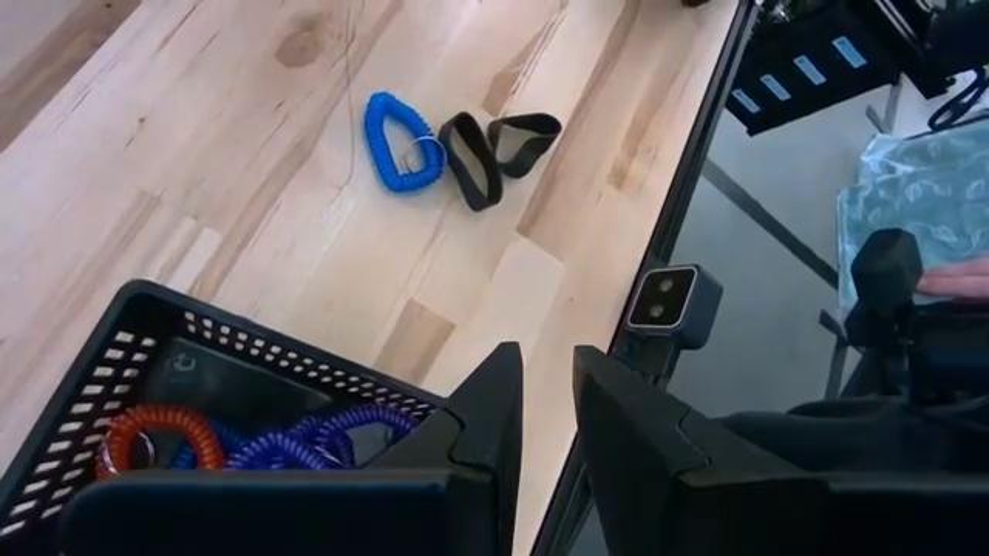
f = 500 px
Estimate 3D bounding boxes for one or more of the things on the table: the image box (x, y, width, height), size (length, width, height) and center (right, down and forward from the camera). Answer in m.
black band: [437, 111, 67, 101], [0.054, 0.023, 0.018], [-0.014, -0.067, 0.295] m
black band: [487, 113, 75, 66], [0.044, 0.036, 0.016], [0.019, -0.082, 0.314] m

